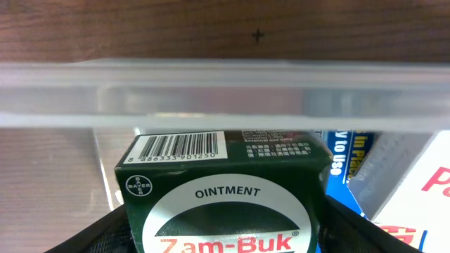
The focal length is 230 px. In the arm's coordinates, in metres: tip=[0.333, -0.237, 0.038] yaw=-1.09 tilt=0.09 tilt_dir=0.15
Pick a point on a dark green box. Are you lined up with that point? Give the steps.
Dark green box: pixel (222, 188)
Where the gripper would land: (224, 207)
Error right in the image ~ -0.001 m
Error up in the image ~ 0.024 m
Image right, in the arm's axes = (cos(yaw), sin(yaw)) = (cos(-1.09), sin(-1.09)) = (0.462, -0.887)
Image up, in the arm's axes = (-sin(yaw), cos(yaw)) = (0.887, 0.462)
Move = error right * image right + error up * image up = -0.001 * (0.462, -0.887) + 0.024 * (0.887, 0.462) = (0.021, 0.012) m
Target = tip + move = (0.333, -0.237) + (0.021, 0.012) = (0.354, -0.225) m
Length of the move = sqrt(0.021**2 + 0.012**2) = 0.024 m
Lined up (within 0.02 m)? 0.024 >= 0.02, so no
